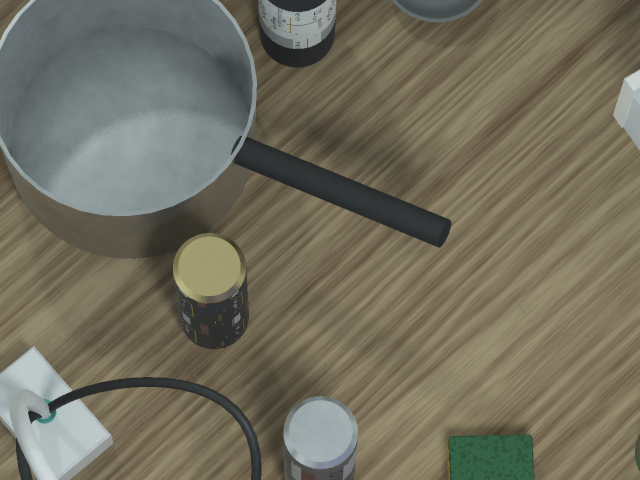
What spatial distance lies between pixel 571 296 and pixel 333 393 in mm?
199

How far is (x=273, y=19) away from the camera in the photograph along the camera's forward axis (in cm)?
211.2

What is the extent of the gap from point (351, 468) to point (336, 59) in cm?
35.6

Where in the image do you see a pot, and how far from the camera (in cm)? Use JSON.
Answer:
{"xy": [149, 127], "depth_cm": 217.2}

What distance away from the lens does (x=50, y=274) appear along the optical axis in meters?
2.139

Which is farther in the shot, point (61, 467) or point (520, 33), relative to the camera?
point (520, 33)

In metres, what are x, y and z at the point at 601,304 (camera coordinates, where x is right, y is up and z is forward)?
(0.216, -0.050, 2.135)

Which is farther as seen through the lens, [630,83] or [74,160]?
[74,160]

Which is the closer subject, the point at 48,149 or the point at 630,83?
the point at 630,83

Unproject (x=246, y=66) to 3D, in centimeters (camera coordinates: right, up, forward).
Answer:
(-5.6, 13.1, 210.0)

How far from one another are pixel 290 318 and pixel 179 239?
0.104 metres

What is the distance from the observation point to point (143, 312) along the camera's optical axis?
6.989 feet

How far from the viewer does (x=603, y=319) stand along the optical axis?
2132mm

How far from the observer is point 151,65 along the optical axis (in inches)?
86.12

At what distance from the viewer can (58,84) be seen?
2182 millimetres

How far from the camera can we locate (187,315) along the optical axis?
2052 mm

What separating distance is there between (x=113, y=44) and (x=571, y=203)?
0.382 m

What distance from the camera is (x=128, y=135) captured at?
217.0 centimetres
